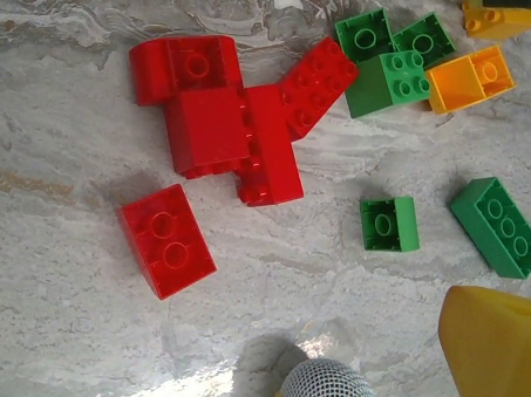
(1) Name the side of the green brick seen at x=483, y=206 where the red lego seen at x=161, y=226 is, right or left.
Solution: left
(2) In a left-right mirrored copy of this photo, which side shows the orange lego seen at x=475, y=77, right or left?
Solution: left
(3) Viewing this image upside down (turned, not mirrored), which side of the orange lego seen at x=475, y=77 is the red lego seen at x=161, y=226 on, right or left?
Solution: right
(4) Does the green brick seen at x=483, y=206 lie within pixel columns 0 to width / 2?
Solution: no
